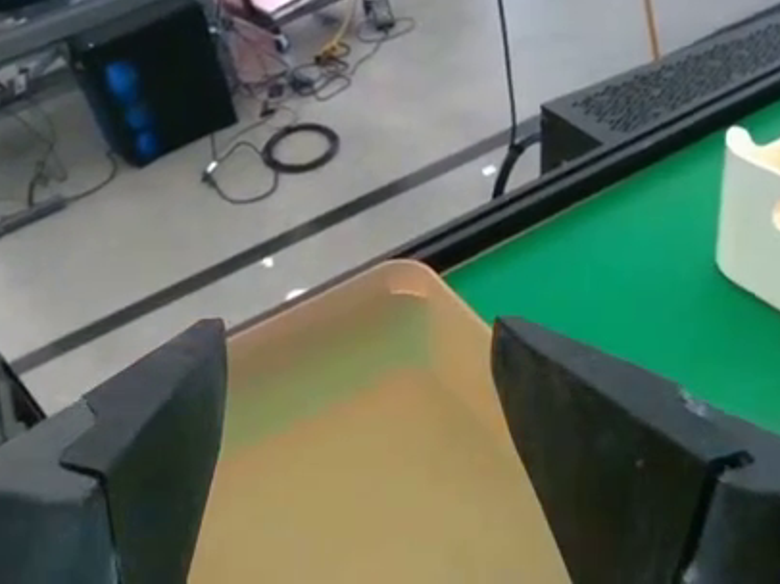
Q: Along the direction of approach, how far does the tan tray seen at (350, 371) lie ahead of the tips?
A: around 0.19 m
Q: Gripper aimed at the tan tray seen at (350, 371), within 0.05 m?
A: nope
